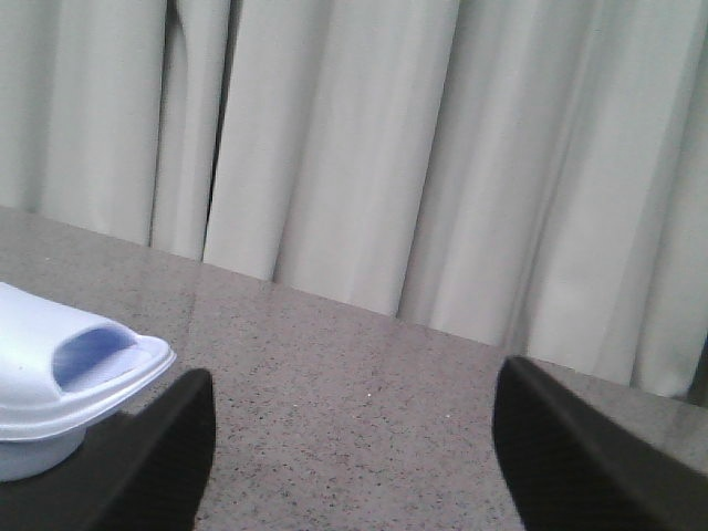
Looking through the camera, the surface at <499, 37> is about 61.5 cm away.
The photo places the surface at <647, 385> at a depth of 68.1 cm.
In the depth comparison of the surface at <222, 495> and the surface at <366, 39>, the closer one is the surface at <222, 495>.
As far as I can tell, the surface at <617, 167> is 61.7 cm from the camera.
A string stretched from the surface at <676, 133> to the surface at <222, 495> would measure 57.7 cm.
